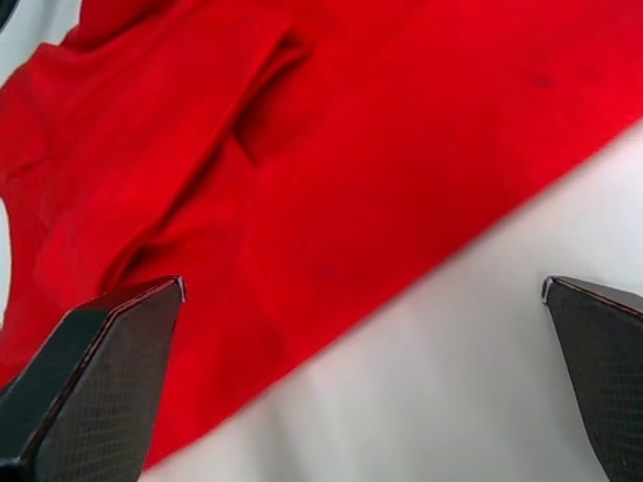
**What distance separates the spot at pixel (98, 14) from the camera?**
From the lens, the spot at pixel (98, 14) is about 19.3 centimeters away.

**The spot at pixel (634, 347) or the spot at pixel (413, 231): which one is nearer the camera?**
The nearer to the camera, of the spot at pixel (634, 347) and the spot at pixel (413, 231), is the spot at pixel (634, 347).

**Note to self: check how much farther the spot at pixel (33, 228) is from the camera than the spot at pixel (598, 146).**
The camera's distance to the spot at pixel (33, 228) is greater than its distance to the spot at pixel (598, 146) by 11.9 centimeters.

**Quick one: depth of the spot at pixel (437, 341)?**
Measured from the camera, the spot at pixel (437, 341) is 11.2 centimeters away.

